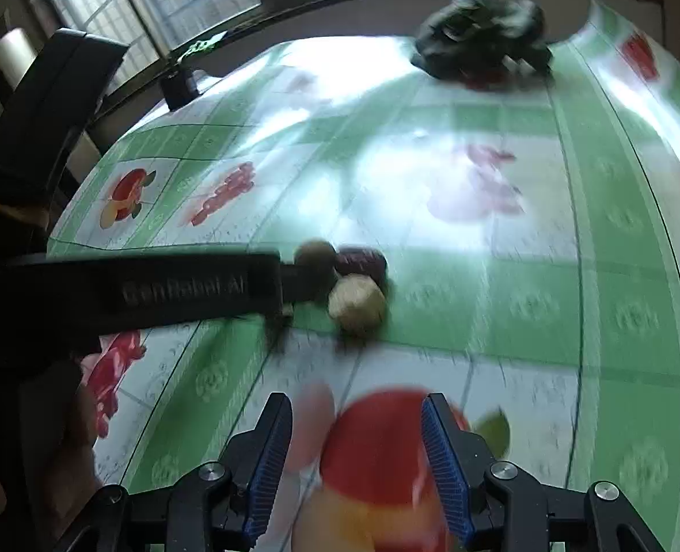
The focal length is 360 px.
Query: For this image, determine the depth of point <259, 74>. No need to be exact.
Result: 0.46 metres.
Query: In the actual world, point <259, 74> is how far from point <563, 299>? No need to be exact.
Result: 0.50 metres.
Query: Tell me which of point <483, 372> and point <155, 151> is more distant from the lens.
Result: Point <155, 151>.
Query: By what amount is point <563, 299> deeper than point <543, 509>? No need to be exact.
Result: 0.09 metres.
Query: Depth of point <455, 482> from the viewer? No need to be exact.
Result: 0.07 metres.
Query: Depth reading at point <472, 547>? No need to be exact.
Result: 0.06 metres.
